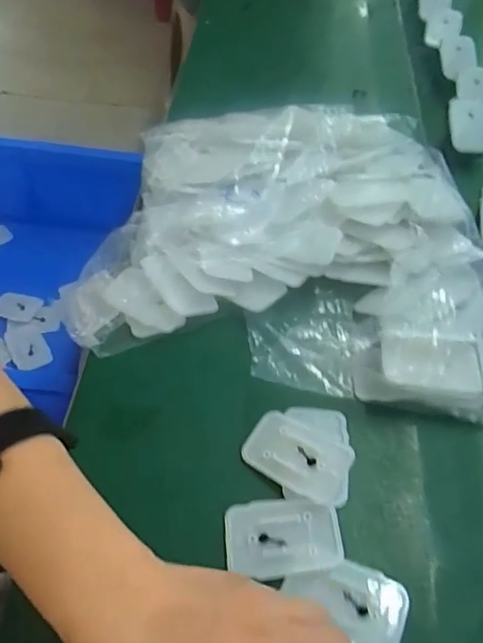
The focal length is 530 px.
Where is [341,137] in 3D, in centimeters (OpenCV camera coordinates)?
(9.2, -17.0, 49.1)

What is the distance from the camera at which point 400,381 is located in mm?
360

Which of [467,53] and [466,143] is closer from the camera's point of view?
[466,143]

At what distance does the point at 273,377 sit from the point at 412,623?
181 millimetres

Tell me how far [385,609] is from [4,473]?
222 millimetres

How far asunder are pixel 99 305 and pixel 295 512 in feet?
0.736

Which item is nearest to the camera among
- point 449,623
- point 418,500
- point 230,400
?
point 449,623

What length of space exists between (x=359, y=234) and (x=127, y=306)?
20.1 centimetres

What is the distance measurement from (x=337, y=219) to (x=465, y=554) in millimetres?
272

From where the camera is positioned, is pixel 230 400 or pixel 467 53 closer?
pixel 230 400

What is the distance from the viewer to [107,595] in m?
0.231

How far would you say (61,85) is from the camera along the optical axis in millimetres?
1811

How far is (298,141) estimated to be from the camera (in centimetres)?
47.8

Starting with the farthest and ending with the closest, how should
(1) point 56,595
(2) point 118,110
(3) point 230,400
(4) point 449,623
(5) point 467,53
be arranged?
(2) point 118,110
(5) point 467,53
(3) point 230,400
(4) point 449,623
(1) point 56,595

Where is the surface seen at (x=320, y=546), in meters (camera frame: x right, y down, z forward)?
(0.048, 0.136, 0.315)

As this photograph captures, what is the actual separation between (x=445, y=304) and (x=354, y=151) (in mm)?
191

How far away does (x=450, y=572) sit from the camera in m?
0.308

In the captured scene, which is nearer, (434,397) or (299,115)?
(434,397)

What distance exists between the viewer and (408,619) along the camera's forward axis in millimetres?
296

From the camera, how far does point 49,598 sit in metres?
0.236

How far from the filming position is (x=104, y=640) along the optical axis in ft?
0.739

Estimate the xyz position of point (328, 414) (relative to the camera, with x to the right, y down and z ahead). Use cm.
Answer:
(6.2, 6.6, 37.3)

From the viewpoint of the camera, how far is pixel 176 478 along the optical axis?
35.5cm
